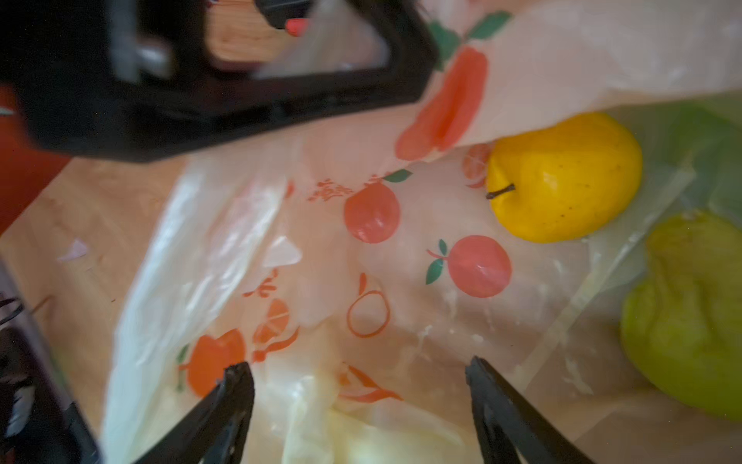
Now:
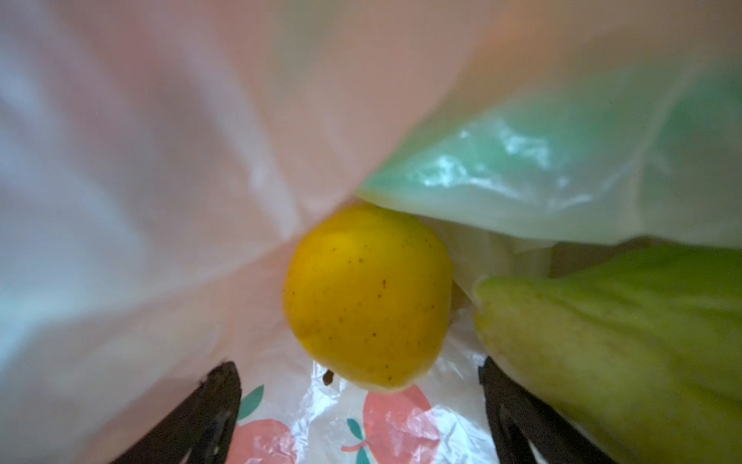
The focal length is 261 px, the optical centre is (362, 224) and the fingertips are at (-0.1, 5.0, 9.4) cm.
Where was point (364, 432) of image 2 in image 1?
[448, 253]
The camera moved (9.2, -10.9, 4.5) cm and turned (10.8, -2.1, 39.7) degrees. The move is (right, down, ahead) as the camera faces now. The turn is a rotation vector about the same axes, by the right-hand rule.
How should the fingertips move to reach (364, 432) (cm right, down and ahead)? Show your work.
Same point in image 1: (448, 253)
Lens distortion: small
With the camera's turn undone = (448, 253) rotated by (-10.8, 2.1, -39.7) degrees = (475, 233)
Parallax in y = 233 - 432 = -199 px
Pixels from centre = 233 - 224 = 9 px
Depth = (focal length · move down - pixels from centre · move ahead) / parallax = (261 · (-10.9) - 9 · 4.5) / (-199) = (-2844.9 - 40.5) / (-199) = -2885.4 / (-199) = 14.5 cm
Right of the camera ≈ 0.1 cm
Down from the camera ≈ 10.8 cm
Offset = (right, down, depth) - fingertips = (0.1, 10.8, 14.5) - (-0.1, 5.0, 9.4) = (0.2, 5.8, 5.1) cm
Between the fingers? no
